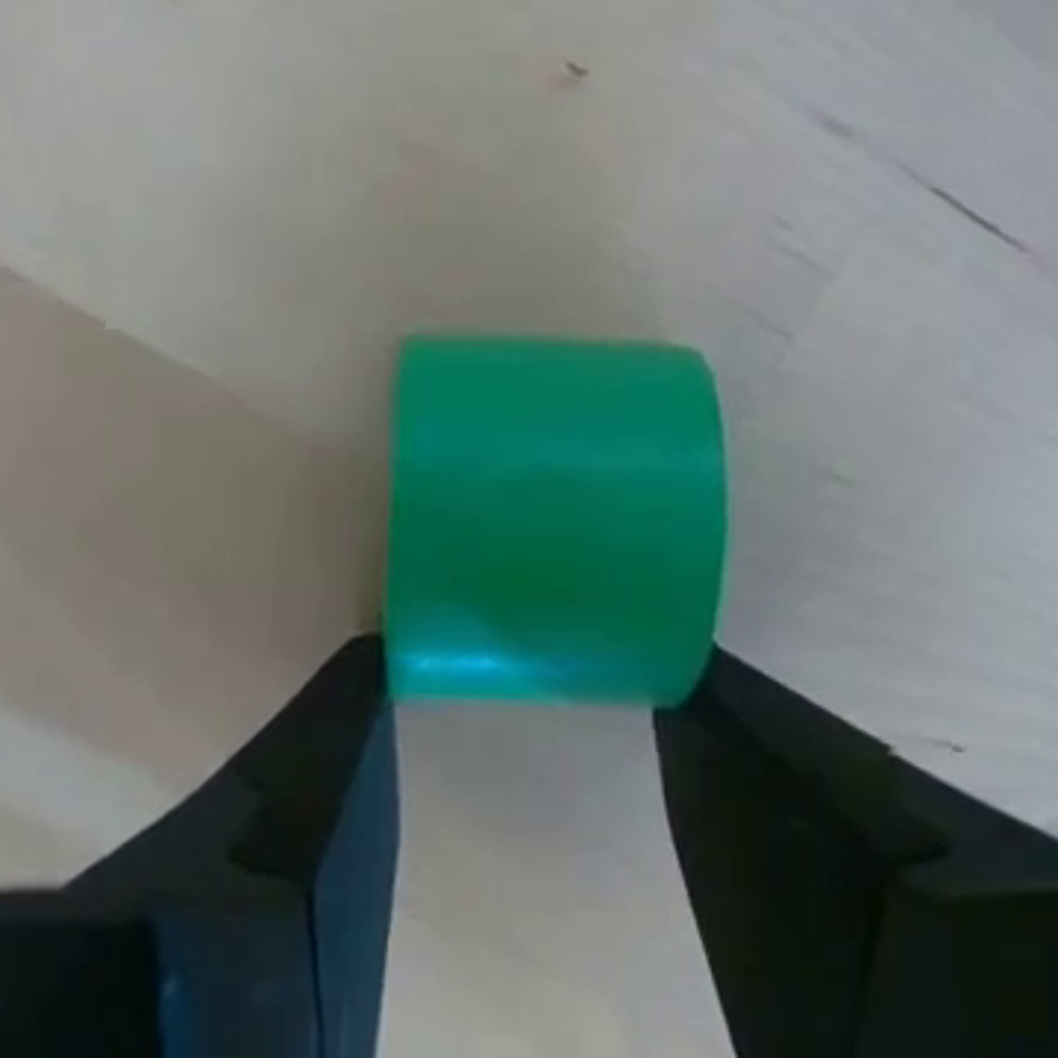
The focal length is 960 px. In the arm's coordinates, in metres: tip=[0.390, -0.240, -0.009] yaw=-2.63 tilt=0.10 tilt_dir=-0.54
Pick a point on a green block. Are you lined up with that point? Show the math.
Green block: at (553, 559)
Where the gripper would land: (522, 685)
Gap right in the image: about 0.001 m
Gap up in the image: about 0.021 m
Image right, in the arm's axes = (cos(yaw), sin(yaw)) = (cos(-2.63), sin(-2.63)) = (-0.872, -0.490)
Image up, in the arm's axes = (-sin(yaw), cos(yaw)) = (0.490, -0.872)
Move = gap right * image right + gap up * image up = 0.001 * (-0.872, -0.490) + 0.021 * (0.490, -0.872) = (0.009, -0.019) m
Goal = tip + move = (0.390, -0.240) + (0.009, -0.019) = (0.399, -0.259) m
Length of the move = sqrt(0.009^2 + (-0.019)^2) = 0.021 m
Lined up (within 0.02 m)? 0.021 >= 0.02, so no
